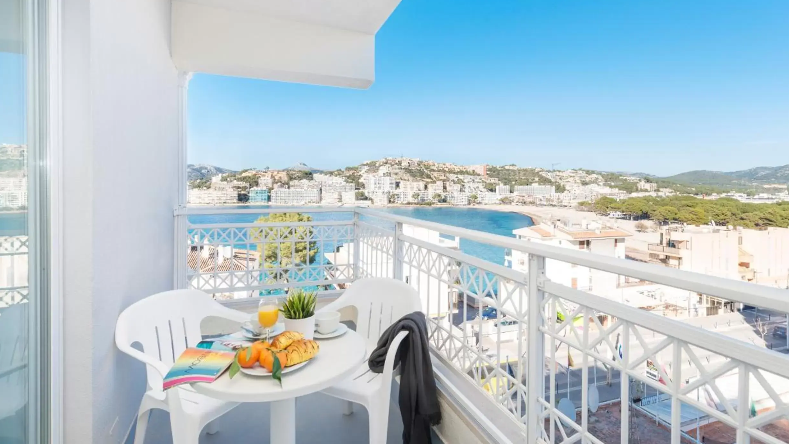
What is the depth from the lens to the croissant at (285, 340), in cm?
146.5
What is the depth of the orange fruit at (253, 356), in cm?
136.5
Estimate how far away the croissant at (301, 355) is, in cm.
142.1
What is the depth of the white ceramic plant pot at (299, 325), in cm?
166.8
